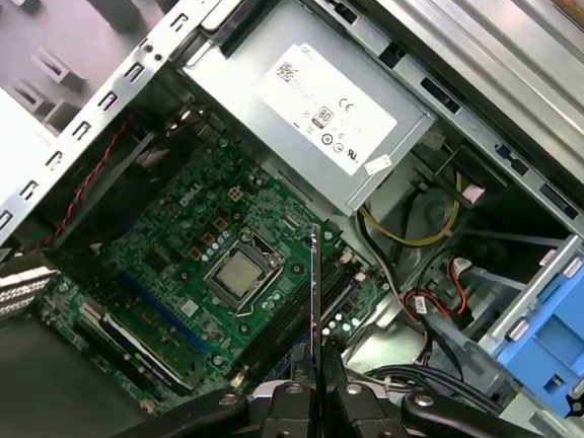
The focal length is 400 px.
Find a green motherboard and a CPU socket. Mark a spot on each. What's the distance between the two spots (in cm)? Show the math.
Green motherboard: at (183, 295), depth ≈ 37.7 cm
CPU socket: at (249, 266), depth ≈ 37.3 cm
Difference in the image plane ≈ 6.9 cm
Depth difference = 37.7 - 37.3 = 0.4 cm
Straight-line distance = √(difference in the image plane² + depth difference²) = √(6.9² + 0.4²) = 6.9 cm
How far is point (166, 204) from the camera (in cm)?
37.3
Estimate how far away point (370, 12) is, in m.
0.22
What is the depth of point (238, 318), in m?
0.38
